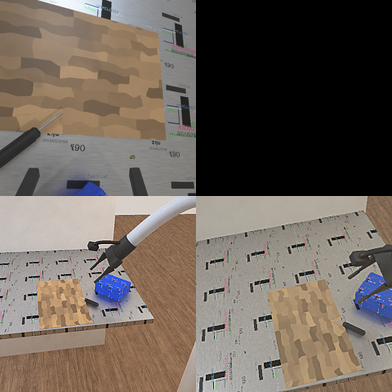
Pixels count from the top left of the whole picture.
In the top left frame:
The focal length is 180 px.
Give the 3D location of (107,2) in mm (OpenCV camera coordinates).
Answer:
(18, -185, 347)

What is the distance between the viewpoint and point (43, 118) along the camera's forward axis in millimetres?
249

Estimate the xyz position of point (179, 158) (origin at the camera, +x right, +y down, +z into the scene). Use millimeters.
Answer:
(141, 105, 304)

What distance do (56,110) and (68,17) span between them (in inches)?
6.49

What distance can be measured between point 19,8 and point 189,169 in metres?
0.389

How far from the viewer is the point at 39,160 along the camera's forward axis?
0.235 meters

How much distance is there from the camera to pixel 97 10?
13.14 inches

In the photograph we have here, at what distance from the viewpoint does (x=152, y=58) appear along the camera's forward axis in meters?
0.344

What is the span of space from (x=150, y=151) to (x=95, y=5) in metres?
0.281

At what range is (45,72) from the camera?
26.9cm

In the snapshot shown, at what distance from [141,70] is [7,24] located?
0.232 m

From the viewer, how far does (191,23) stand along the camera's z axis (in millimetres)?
412

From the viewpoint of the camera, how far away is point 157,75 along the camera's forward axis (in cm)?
33.6

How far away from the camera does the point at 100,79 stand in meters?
0.295
